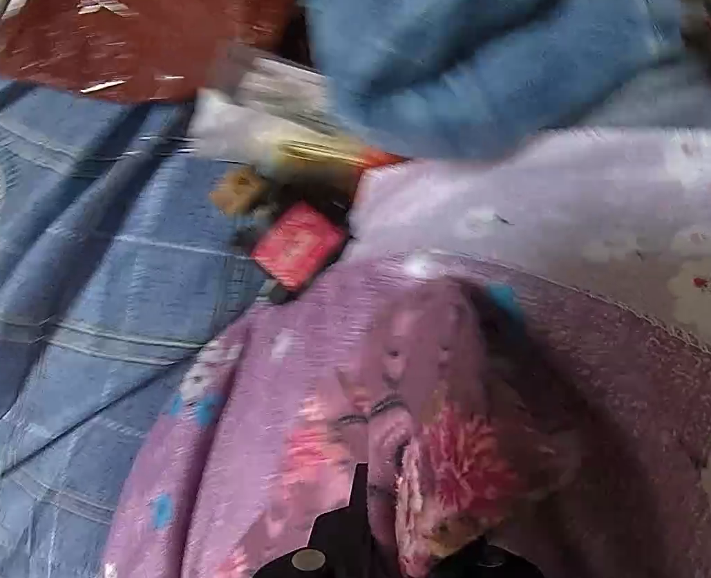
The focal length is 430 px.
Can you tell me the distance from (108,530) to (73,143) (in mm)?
290

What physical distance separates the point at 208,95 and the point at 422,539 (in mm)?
226

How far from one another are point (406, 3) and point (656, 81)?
3.73 inches

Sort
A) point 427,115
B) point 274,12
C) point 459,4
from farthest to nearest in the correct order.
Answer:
point 274,12 > point 427,115 > point 459,4

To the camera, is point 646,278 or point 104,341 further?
point 104,341

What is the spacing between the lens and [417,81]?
5.14 inches

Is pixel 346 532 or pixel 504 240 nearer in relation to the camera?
pixel 346 532

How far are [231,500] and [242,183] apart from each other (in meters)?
0.181

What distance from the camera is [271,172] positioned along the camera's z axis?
24.0cm

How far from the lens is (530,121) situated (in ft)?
0.438

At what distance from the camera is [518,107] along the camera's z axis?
12.8cm

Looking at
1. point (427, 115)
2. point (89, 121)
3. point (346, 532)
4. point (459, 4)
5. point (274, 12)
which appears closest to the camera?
point (346, 532)

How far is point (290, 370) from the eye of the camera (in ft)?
0.676

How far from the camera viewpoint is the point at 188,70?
20.5cm

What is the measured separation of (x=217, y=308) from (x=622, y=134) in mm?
260

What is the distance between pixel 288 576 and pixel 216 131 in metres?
0.220

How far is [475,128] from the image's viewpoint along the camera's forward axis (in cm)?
13.5

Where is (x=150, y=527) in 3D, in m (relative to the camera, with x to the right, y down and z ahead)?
(-0.131, 0.139, 0.210)

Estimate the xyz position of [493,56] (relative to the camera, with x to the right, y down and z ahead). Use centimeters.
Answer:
(4.2, -7.8, 11.9)

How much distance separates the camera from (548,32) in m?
0.111

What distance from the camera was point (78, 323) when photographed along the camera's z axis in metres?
0.255

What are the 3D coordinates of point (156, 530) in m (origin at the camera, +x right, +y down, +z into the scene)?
(-0.126, 0.140, 0.207)
